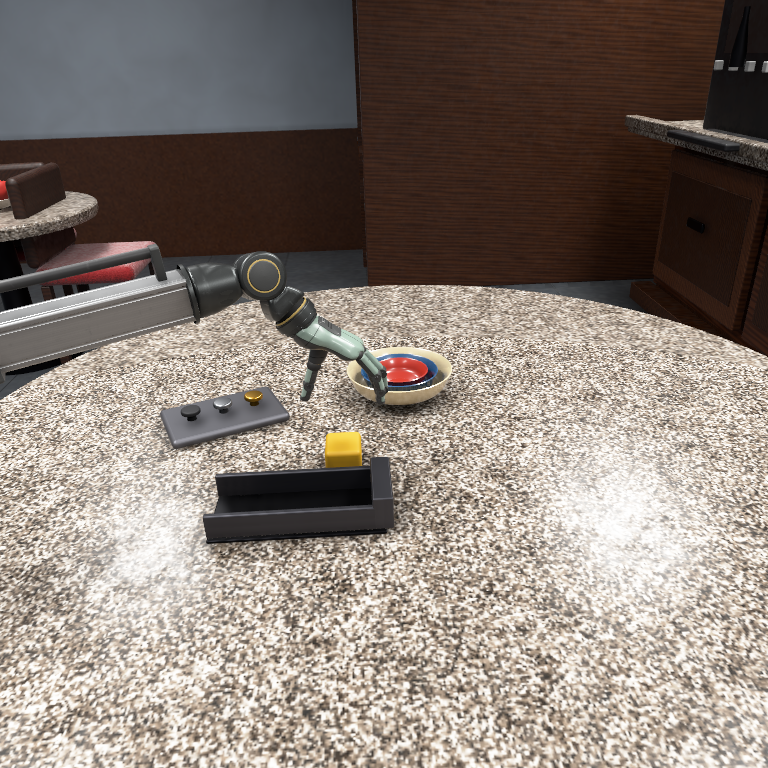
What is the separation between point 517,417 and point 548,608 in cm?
47.8

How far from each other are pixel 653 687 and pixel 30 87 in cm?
538.3

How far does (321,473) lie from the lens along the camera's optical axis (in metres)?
1.026

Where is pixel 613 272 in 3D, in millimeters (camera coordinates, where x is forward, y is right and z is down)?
(4353, 1508, -733)

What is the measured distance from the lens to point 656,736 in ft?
2.182

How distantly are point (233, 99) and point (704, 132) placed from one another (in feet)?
10.599

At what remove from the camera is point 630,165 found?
405.0 centimetres

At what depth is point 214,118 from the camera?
480.3 centimetres

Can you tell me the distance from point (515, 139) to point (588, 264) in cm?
94.9

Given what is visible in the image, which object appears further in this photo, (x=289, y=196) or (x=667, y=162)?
(x=289, y=196)

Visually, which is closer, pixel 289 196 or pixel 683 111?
pixel 683 111

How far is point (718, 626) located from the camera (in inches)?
31.01

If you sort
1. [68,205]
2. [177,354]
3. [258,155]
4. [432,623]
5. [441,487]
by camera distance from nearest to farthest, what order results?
[432,623] < [441,487] < [177,354] < [68,205] < [258,155]

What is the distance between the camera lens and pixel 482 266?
4287mm

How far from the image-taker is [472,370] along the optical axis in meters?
1.431

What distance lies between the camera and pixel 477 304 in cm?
179.8

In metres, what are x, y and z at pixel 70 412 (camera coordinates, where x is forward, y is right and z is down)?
(1.312, -0.621, 0.056)

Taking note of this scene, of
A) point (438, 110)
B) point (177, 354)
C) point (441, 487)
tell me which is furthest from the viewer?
point (438, 110)

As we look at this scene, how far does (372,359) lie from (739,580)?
1.909 ft

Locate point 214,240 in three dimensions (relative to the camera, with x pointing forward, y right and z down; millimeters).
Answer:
(5158, -1320, -1117)

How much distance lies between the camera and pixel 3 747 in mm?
674

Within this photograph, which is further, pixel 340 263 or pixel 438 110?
pixel 340 263

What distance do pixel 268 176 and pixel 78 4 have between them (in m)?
1.629
